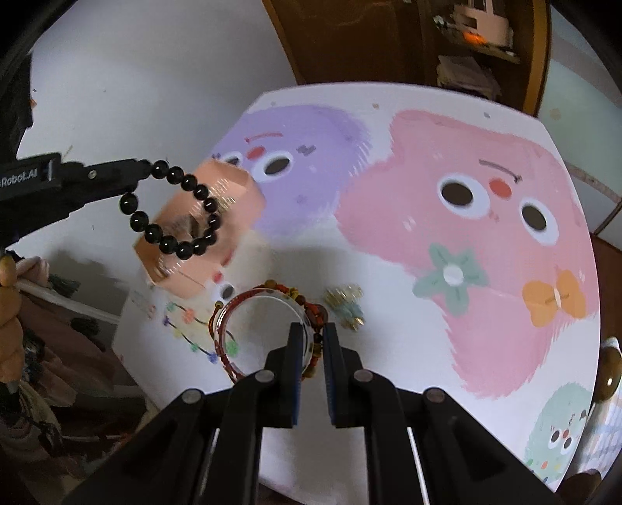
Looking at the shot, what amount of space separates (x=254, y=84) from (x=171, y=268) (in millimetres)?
1201

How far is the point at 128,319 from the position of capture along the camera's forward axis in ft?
0.942

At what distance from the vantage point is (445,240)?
212 millimetres

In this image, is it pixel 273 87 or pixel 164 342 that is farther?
pixel 273 87

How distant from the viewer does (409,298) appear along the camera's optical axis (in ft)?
0.658

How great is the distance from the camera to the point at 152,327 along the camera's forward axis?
266mm

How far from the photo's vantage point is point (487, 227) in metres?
0.204

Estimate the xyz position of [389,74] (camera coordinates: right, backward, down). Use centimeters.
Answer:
(47.2, -103.5, -117.8)

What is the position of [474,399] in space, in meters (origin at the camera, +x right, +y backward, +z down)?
(0.140, -0.145, 0.113)

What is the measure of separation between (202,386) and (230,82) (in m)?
1.215

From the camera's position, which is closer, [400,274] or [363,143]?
[400,274]

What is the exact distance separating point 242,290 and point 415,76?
1541 mm

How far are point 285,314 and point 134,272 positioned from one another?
791 mm

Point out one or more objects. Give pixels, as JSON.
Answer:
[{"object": "bracelet", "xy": [177, 211]}, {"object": "tray", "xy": [241, 194]}]

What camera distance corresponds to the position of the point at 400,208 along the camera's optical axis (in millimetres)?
240

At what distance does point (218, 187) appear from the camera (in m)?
0.333

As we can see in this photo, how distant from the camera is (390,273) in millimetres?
215
